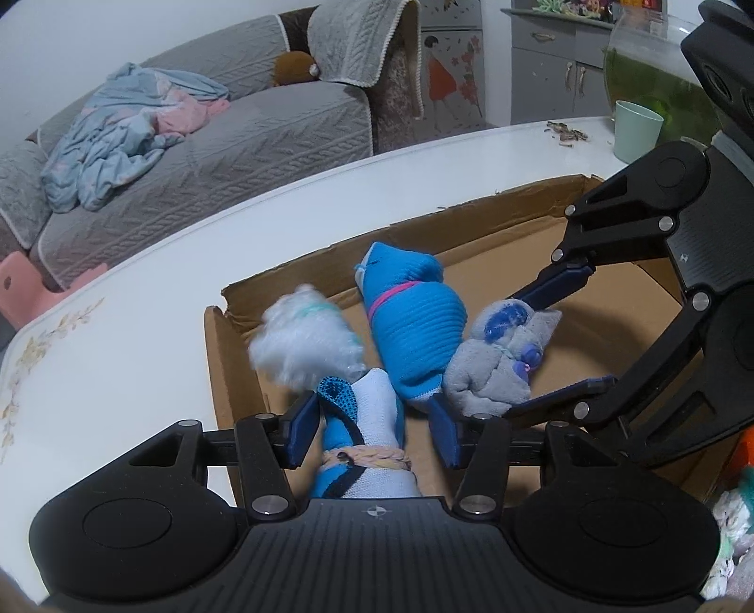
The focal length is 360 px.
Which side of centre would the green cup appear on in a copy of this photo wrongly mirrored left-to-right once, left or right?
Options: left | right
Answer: left
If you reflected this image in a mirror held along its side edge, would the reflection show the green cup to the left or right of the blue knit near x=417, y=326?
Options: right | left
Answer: left
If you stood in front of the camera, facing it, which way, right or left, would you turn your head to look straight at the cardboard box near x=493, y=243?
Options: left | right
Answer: left
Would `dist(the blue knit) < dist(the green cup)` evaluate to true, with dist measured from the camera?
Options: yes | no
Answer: yes
